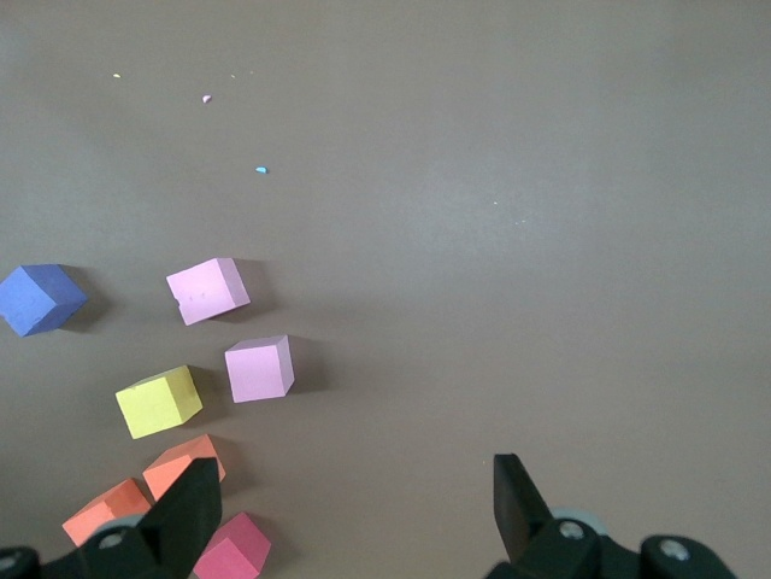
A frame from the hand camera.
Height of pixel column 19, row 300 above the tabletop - 5.9 cm.
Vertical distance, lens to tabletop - 57.6 cm.
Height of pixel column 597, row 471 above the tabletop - 0.0 cm.
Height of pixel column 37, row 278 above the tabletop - 5.2 cm.
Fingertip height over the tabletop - 41.8 cm.
